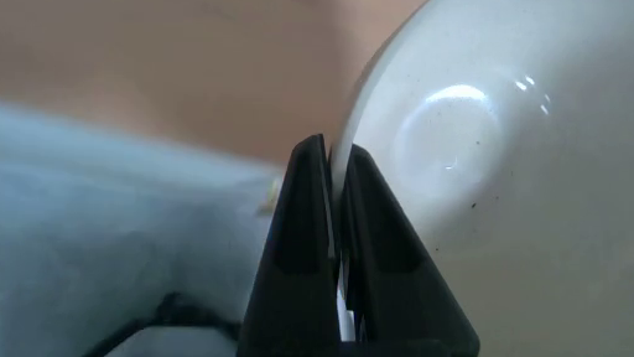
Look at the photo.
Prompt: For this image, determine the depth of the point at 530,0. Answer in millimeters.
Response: 125 millimeters

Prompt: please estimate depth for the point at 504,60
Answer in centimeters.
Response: 14.8 centimeters

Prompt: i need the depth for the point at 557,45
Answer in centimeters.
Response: 14.3 centimeters

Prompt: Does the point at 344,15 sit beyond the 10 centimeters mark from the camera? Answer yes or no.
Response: yes

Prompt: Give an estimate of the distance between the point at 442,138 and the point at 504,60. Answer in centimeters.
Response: 3.5 centimeters

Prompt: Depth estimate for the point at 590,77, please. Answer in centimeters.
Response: 14.8 centimeters

